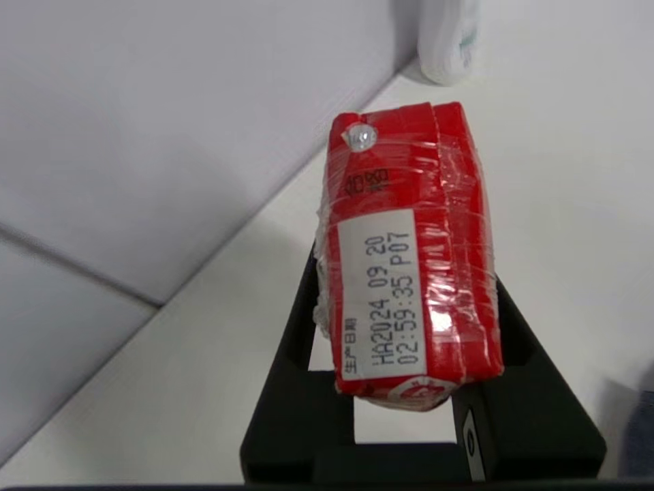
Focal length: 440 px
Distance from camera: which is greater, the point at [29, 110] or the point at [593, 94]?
the point at [593, 94]
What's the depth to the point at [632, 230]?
approx. 0.268 m
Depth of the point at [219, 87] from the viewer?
approx. 0.242 m
